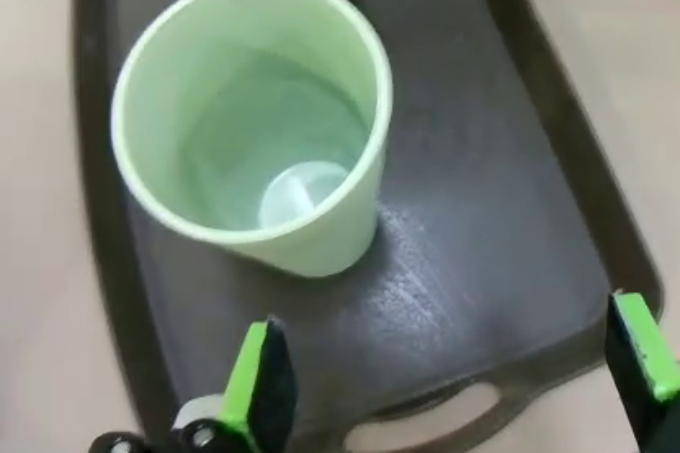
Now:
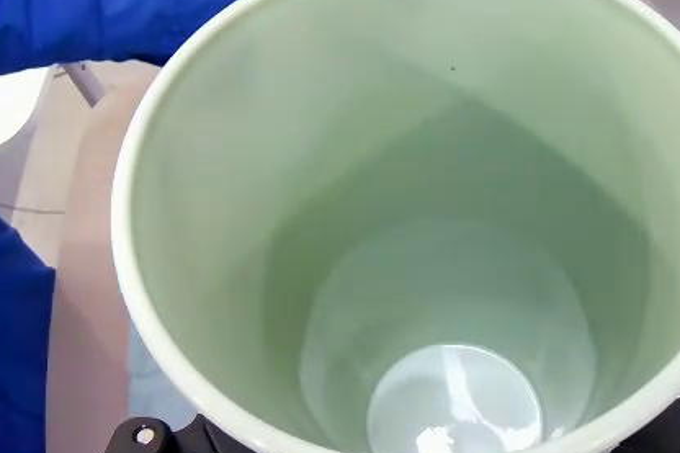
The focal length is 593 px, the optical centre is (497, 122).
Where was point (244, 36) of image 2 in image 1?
moved
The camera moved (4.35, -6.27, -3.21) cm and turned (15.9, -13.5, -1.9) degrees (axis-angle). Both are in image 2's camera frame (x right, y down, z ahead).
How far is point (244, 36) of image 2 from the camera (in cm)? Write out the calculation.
In image 1: it moved, so can't triangulate
Estimated depth: about 10.3 cm
